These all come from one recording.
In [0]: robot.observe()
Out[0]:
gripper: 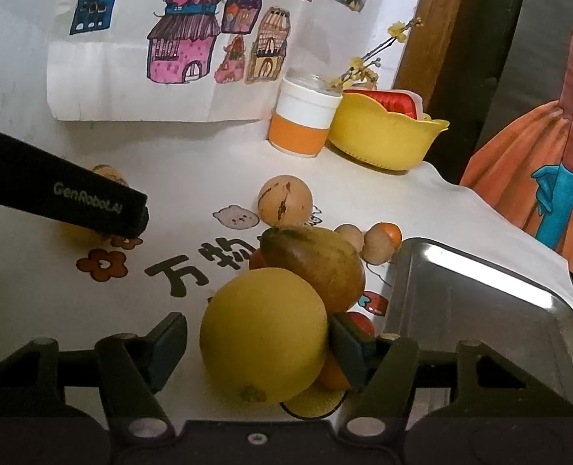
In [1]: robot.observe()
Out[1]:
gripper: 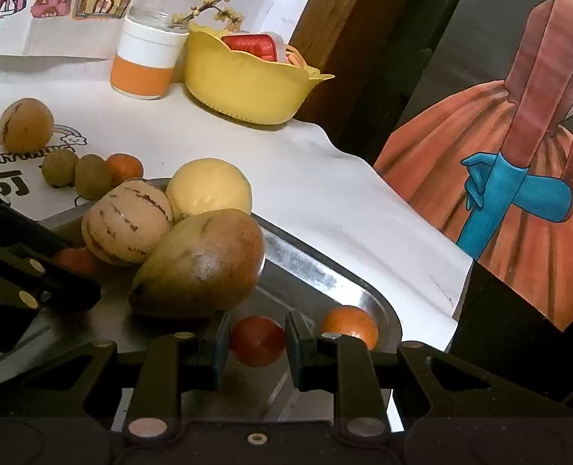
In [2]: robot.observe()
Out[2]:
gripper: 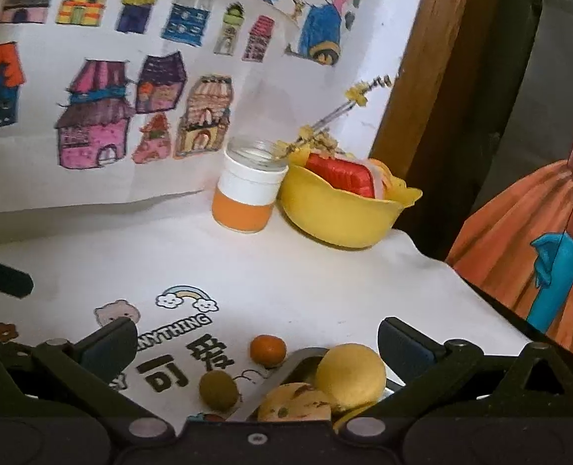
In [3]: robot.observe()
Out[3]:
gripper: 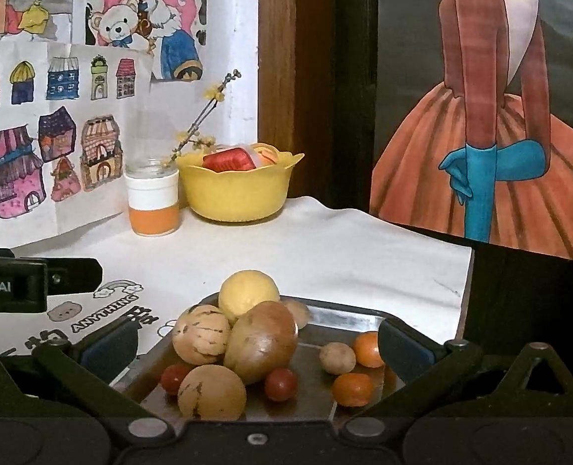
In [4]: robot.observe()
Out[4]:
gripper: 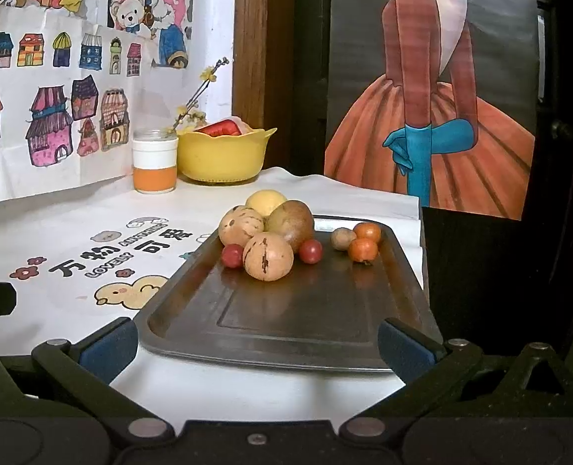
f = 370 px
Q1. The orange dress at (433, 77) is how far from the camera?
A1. 847 millimeters

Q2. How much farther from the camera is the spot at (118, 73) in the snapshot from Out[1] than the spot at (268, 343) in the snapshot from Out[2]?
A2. 100 millimeters

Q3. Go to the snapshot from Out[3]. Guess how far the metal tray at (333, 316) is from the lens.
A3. 336 millimeters

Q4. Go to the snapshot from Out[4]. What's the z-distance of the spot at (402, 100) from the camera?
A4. 887 millimeters

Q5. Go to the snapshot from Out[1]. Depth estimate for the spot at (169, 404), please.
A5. 62 millimeters

